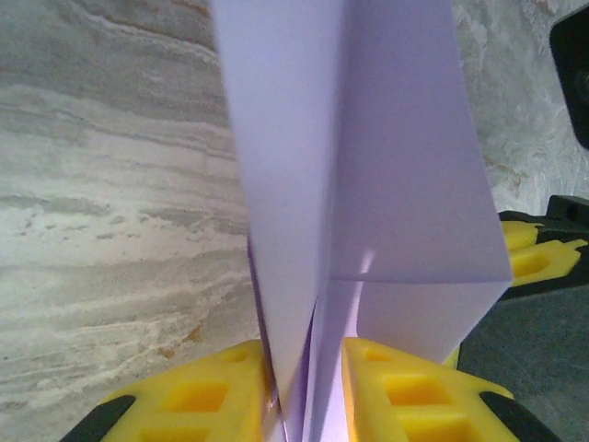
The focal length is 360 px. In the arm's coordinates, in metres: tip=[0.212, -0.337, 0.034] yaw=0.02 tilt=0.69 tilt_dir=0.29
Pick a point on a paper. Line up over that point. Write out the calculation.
Paper: pixel (375, 223)
Where the gripper would land: (304, 357)
Gap right in the picture ≈ 0.024 m
Gap up in the picture ≈ 0.033 m
Picture right, in the arm's axes = (cos(yaw), sin(yaw)) = (cos(0.02), sin(0.02)) = (1.000, 0.020)
Picture up, in the arm's axes = (-sin(yaw), cos(yaw)) = (-0.020, 1.000)
Move = gap right × picture right + gap up × picture up = 0.024 × (1.000, 0.020) + 0.033 × (-0.020, 1.000) = (0.023, 0.033) m
Goal = tip + move = (0.212, -0.337) + (0.023, 0.033) = (0.235, -0.304) m
Length of the move = √(0.023² + 0.033²) = 0.040 m
Already lined up (within 0.02 m)? 0.040 ≥ 0.02, so no
